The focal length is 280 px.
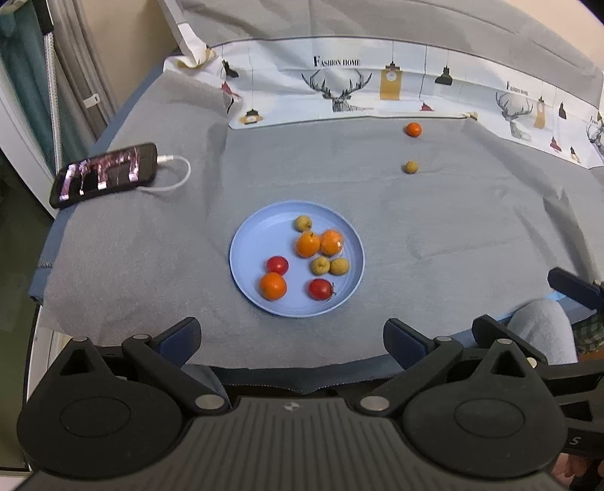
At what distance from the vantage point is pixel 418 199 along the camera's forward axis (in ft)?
1.671

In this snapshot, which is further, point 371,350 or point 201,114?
point 201,114

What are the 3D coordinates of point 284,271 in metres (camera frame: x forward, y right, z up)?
(0.404, -0.016, -0.026)

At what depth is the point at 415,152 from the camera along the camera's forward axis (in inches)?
22.88

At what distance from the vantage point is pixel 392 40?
0.546m

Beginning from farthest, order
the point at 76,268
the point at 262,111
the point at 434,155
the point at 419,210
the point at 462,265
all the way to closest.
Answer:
the point at 262,111
the point at 434,155
the point at 419,210
the point at 462,265
the point at 76,268

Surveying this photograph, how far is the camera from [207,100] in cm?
46.1

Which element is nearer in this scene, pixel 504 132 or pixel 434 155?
pixel 434 155

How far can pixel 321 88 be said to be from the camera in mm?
664

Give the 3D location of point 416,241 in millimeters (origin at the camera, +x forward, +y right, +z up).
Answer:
(458, 212, 21)

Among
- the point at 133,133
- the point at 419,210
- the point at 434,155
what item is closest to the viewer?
the point at 133,133

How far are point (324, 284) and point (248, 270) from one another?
0.365 ft

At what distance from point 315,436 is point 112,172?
375mm

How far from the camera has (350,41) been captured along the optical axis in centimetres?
55.8

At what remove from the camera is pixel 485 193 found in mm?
523

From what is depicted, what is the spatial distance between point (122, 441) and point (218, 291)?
324 millimetres

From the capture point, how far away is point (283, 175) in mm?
533

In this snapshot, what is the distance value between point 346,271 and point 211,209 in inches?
9.30

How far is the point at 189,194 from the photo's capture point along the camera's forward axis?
389mm

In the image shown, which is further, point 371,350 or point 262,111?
point 262,111

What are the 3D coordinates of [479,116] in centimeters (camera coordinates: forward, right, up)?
(64.6, 56.4, 41.8)

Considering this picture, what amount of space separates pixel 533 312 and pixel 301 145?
57.7 cm

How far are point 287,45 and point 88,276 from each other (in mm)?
658
